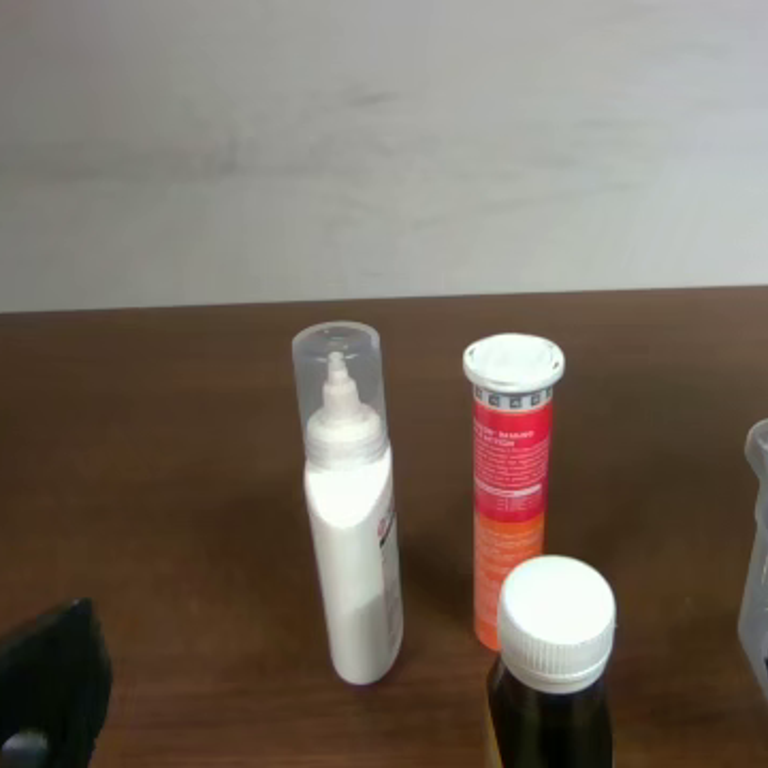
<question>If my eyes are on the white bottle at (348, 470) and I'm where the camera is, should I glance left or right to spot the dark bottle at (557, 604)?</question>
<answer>Right</answer>
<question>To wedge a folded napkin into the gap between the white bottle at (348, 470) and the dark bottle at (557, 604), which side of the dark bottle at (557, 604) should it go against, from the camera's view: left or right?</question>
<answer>Left</answer>
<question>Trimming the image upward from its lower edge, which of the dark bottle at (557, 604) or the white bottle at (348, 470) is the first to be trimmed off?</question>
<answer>The dark bottle</answer>
